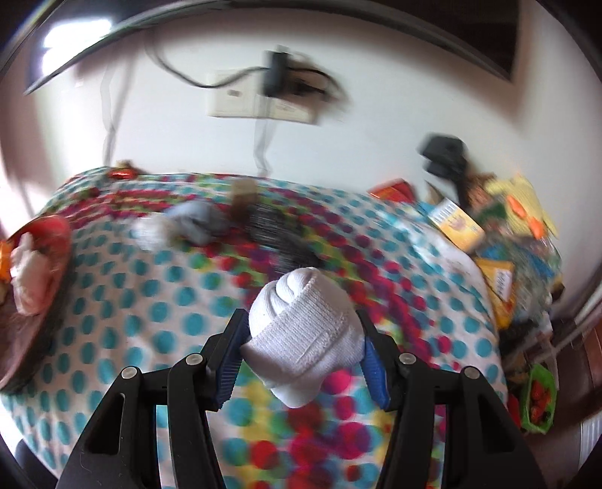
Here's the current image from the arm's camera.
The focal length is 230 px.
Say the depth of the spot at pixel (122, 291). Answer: About 0.203 metres from the camera.
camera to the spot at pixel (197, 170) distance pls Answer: Estimated at 0.409 metres.
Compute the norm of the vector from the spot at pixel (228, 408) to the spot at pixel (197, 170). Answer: approx 0.418 metres
